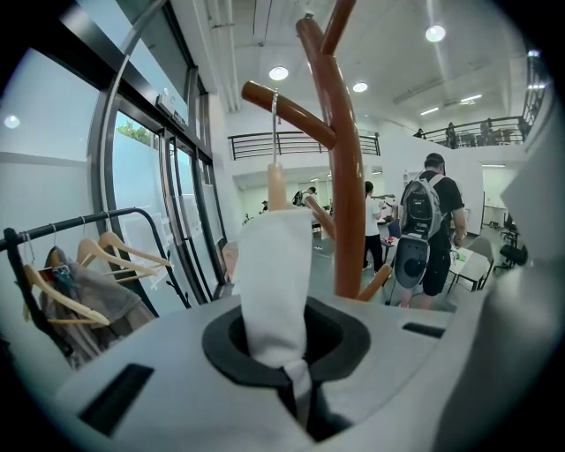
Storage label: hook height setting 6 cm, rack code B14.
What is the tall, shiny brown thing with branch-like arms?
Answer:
A coat stand
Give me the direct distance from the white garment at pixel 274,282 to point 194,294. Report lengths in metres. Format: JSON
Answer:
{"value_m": 1.82}
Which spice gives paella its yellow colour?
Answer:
Saffron
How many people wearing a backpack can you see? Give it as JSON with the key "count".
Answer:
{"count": 1}
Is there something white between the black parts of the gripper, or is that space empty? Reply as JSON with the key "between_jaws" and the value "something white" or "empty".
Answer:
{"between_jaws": "something white"}
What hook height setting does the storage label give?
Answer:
The label gives a hook height setting of 6 cm.
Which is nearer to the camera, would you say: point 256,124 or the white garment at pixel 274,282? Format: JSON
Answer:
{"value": "white garment at pixel 274,282"}
